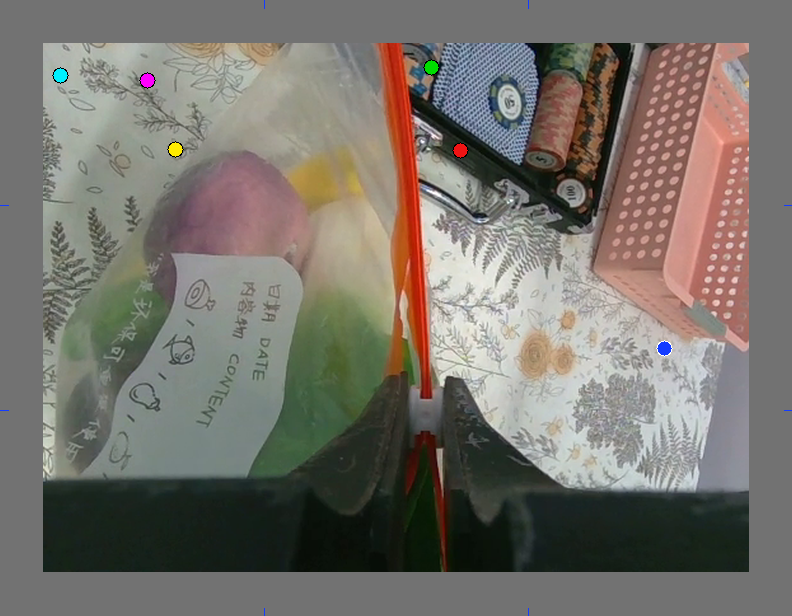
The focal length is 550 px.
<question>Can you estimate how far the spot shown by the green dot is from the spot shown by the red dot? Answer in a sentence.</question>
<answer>Going straight from the spot shown by the red dot to the spot shown by the green dot covers 59 millimetres.</answer>
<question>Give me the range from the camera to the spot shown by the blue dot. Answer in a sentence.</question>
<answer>The depth of the spot shown by the blue dot is 627 millimetres.</answer>
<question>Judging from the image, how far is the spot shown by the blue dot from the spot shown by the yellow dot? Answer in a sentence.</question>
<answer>The Euclidean distance from the spot shown by the blue dot to the spot shown by the yellow dot measures 557 millimetres.</answer>
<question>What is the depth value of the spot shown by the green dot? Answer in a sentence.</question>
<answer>Along the camera's viewing axis, the spot shown by the green dot is 376 millimetres out.</answer>
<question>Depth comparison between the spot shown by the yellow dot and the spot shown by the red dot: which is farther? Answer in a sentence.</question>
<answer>Comparing how far the spot shown by the yellow dot and the spot shown by the red dot are from the camera, the farther is the spot shown by the red dot.</answer>
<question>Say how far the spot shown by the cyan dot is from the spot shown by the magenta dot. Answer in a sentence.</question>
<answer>distance from the spot shown by the cyan dot to the spot shown by the magenta dot is roughly 41 millimetres</answer>
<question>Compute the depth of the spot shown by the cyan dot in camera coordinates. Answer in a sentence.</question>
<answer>Seen from the camera, the spot shown by the cyan dot lies at a depth of 289 millimetres.</answer>
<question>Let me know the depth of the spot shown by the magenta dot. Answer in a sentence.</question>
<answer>The spot shown by the magenta dot has a depth from the camera of 311 millimetres.</answer>
